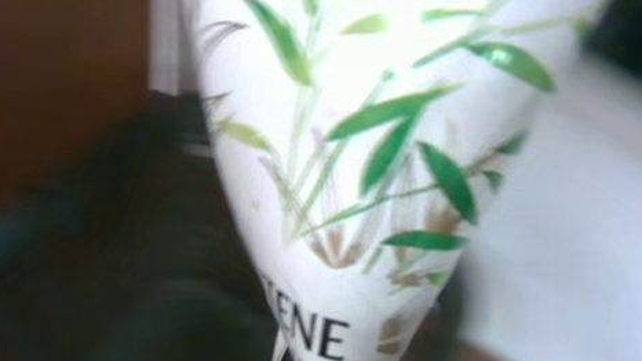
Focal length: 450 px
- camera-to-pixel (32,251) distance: 0.500 m
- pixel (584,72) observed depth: 0.378 m
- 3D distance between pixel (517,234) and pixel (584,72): 0.199 m
